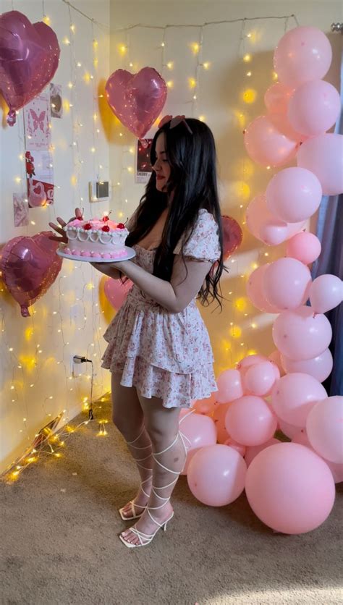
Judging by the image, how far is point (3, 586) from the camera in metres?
1.58

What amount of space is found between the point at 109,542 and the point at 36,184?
1.37m

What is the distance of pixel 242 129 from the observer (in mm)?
2334

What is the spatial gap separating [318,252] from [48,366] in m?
1.30

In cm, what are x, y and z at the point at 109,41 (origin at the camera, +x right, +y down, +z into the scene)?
(-30, -127, 247)

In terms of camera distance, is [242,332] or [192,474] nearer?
[192,474]

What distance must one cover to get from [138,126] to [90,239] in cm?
109

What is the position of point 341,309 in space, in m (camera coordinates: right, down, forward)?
(0.73, 0.03, 2.18)

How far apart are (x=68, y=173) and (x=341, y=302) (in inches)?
52.1

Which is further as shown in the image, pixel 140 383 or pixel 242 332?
pixel 242 332

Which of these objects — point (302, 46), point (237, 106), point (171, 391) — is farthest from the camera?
point (237, 106)

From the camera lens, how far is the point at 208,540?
5.94ft

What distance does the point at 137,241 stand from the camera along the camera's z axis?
1631 mm

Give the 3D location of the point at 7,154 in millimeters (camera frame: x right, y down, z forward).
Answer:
(-597, -539, 1848)

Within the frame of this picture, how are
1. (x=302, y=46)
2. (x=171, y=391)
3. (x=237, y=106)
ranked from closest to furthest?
(x=171, y=391)
(x=302, y=46)
(x=237, y=106)

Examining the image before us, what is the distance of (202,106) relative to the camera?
7.77ft

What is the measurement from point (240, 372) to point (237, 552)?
739 mm

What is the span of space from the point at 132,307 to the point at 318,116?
96cm

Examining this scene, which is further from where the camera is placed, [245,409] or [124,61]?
[124,61]

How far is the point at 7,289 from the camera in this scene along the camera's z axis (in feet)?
6.36

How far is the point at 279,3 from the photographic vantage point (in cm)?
215

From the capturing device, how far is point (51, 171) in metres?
2.12

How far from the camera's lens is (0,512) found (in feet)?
6.23
